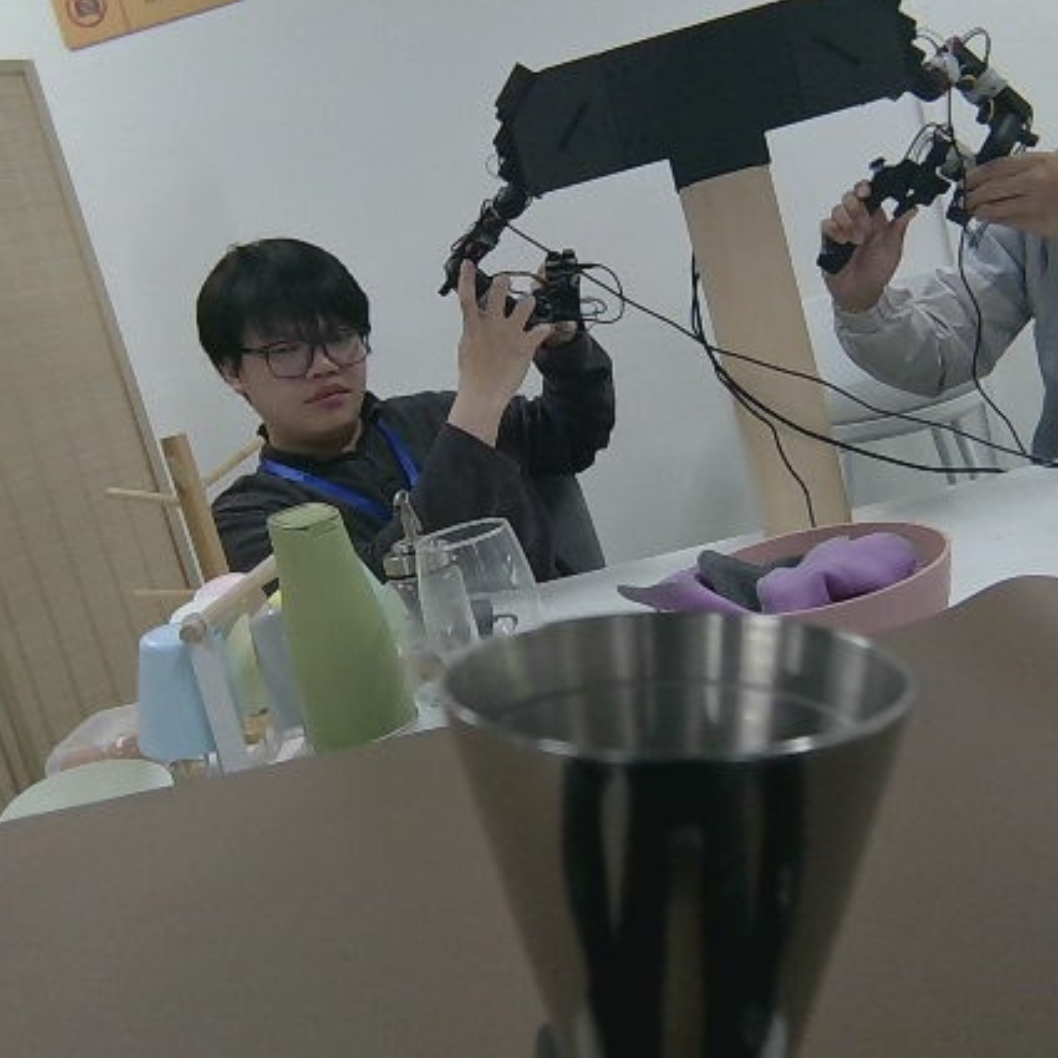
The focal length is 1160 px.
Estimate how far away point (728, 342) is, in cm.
120.9
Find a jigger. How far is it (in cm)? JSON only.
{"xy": [678, 837], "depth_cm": 12.6}
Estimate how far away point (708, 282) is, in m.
1.204
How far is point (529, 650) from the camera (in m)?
0.172
